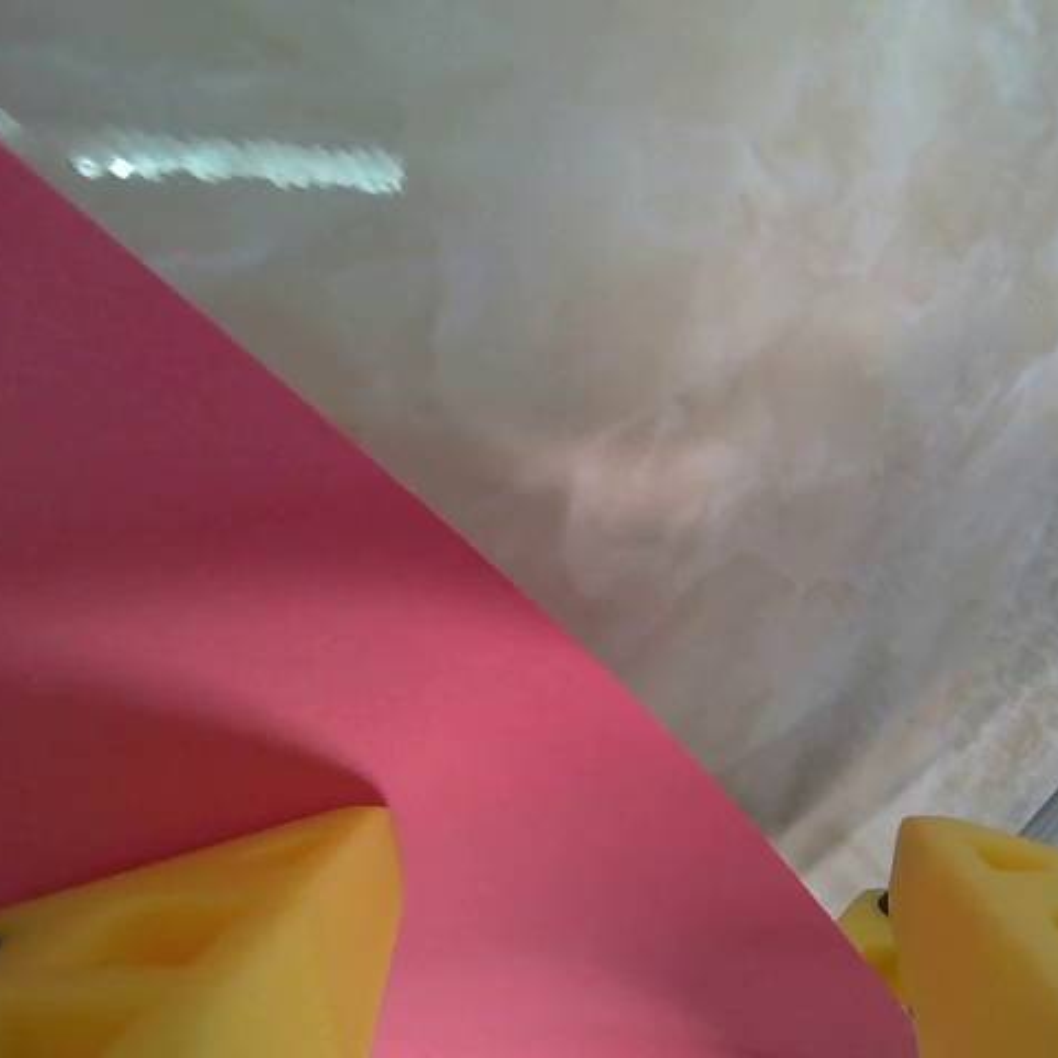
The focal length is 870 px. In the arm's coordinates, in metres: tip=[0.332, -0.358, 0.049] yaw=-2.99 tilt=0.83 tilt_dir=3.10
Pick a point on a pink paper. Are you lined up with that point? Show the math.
Pink paper: at (221, 638)
Spot straight below the gripper: (551, 776)
Gap right in the image ≈ -0.027 m
Gap up in the image ≈ 0.031 m
Image right, in the arm's axes = (cos(yaw), sin(yaw)) = (cos(-2.99), sin(-2.99)) = (-0.989, -0.151)
Image up, in the arm's axes = (-sin(yaw), cos(yaw)) = (0.151, -0.989)
Move = gap right × image right + gap up × image up = -0.027 × (-0.989, -0.151) + 0.031 × (0.151, -0.989) = (0.031, -0.027) m
Goal = tip + move = (0.332, -0.358) + (0.031, -0.027) = (0.363, -0.385) m
Length of the move = √(0.031² + (-0.027)²) = 0.041 m
Lined up (within 0.02 m)? 0.041 ≥ 0.02, so no
